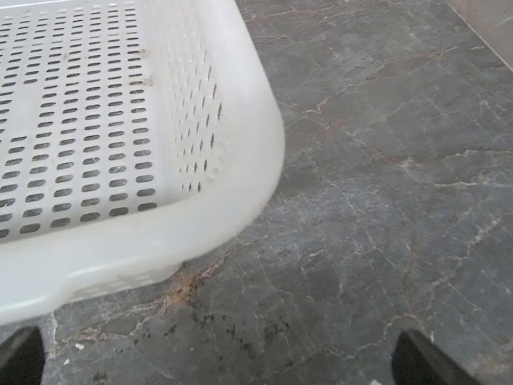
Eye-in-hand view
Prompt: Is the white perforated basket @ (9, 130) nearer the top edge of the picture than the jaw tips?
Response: Yes.

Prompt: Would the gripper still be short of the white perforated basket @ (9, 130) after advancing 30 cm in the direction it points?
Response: no

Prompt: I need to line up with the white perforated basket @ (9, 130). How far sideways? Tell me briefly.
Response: Looks like 14.8 cm left.

